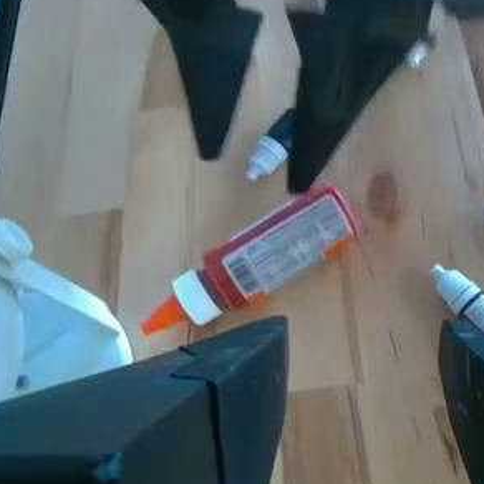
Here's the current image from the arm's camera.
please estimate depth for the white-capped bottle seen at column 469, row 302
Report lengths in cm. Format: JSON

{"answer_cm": 25.6}

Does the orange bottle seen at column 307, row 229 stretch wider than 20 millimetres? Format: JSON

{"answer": true}

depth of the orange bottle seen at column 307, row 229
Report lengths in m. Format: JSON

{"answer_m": 0.270}

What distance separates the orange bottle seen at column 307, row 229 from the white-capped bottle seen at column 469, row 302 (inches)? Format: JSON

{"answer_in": 3.4}

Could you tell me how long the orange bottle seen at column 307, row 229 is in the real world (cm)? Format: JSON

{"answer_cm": 12.9}

